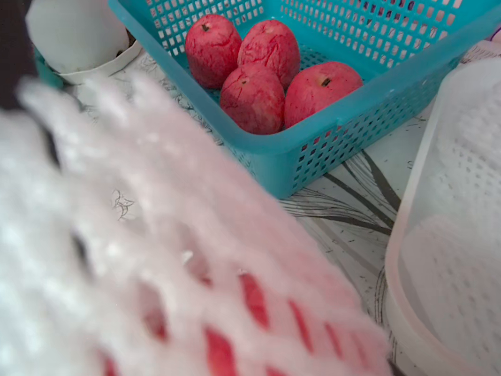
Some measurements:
Question: Should the camera pan right to bring the red apple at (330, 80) to the centre of the shot?
a) yes b) no
Answer: a

Question: Is 'go right' good advice for getting the gripper to the red apple, judging by the camera view?
a) no b) yes
Answer: b

Question: If this photo were printed and then turned round through a full circle, which side would the teal basket at (383, 11) be on, right or left?
a) left b) right
Answer: b

